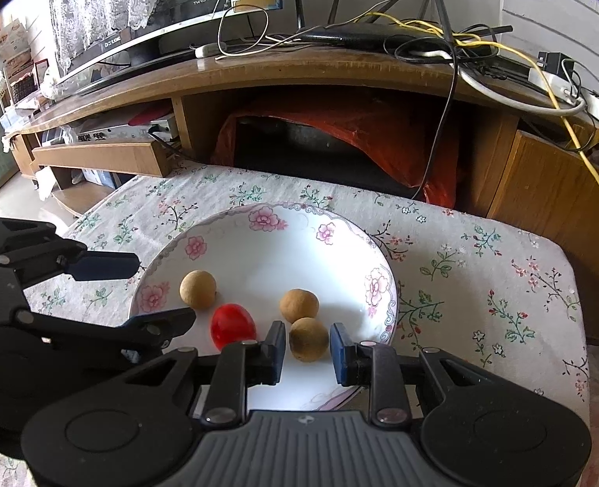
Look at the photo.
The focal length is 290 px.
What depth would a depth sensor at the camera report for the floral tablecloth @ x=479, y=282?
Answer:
It's about 0.204 m away.
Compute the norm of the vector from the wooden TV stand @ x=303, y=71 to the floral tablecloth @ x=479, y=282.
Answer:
About 0.254 m.
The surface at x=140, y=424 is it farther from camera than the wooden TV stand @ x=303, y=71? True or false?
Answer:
false
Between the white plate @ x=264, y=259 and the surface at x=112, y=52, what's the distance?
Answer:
Around 0.739 m.
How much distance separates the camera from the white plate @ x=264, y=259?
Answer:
0.236 m or so.
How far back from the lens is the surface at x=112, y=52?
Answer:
The surface at x=112, y=52 sits about 0.514 m away.
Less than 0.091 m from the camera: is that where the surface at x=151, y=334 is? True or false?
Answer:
false
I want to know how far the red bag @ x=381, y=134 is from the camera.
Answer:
Its depth is about 0.343 m.
